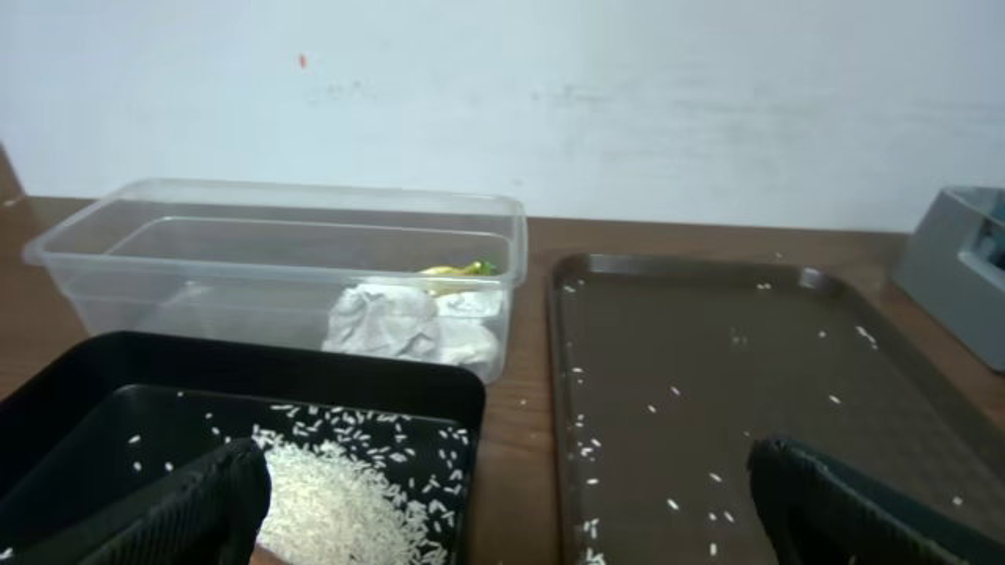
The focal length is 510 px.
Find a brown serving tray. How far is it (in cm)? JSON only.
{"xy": [751, 336], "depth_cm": 43.6}
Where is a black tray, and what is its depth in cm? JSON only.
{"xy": [137, 383], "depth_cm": 35.2}
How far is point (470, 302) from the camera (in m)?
0.323
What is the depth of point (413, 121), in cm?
55.7
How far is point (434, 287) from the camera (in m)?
0.314
